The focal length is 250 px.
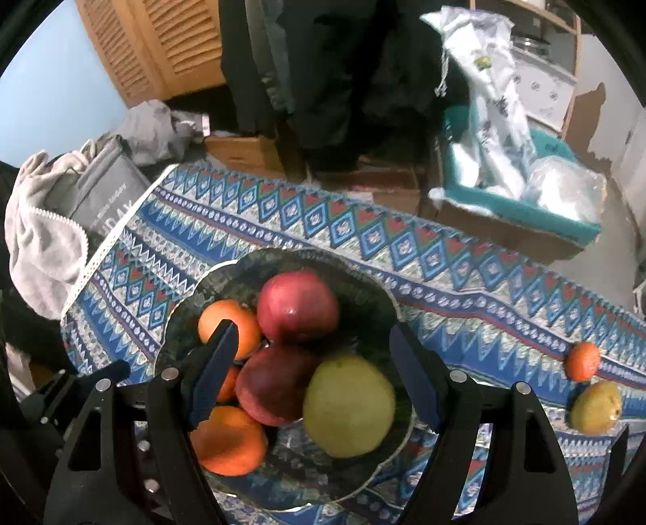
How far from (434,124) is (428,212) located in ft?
0.597

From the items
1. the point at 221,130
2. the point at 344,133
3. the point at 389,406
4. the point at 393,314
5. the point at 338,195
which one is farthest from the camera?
the point at 221,130

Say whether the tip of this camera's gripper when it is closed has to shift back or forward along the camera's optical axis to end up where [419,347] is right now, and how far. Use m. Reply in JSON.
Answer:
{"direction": "back", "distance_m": 0.043}

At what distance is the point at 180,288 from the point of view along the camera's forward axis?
0.303m

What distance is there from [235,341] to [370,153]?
28.35 inches

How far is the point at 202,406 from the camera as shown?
69mm

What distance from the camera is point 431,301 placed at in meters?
0.226

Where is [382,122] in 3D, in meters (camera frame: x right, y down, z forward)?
(0.146, -0.292, 0.451)

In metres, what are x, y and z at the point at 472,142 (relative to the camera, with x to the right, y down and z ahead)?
(0.286, -0.212, 0.342)

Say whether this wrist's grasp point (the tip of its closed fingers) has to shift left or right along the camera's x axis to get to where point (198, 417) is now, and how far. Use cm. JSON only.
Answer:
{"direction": "left", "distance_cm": 3.9}

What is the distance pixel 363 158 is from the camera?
71.1 centimetres

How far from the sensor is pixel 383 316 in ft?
0.642

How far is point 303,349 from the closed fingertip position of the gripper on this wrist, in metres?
0.075

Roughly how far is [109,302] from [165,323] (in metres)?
0.135

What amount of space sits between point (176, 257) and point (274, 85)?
0.378 meters

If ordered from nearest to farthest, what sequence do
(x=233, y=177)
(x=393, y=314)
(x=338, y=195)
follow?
1. (x=393, y=314)
2. (x=338, y=195)
3. (x=233, y=177)

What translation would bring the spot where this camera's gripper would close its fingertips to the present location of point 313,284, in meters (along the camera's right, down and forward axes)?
(-0.001, -0.018, 0.071)

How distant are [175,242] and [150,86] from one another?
74.6 cm

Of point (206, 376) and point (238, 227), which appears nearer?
point (206, 376)

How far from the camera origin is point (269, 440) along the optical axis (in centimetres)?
19.3

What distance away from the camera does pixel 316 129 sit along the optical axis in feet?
1.376

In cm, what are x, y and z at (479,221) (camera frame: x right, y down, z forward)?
(27.5, -6.6, 34.0)

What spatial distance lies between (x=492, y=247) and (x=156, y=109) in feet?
2.932

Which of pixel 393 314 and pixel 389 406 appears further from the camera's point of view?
pixel 393 314

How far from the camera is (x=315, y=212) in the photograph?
0.296 metres

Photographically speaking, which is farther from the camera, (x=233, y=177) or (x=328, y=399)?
(x=233, y=177)

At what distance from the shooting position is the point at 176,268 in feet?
1.046
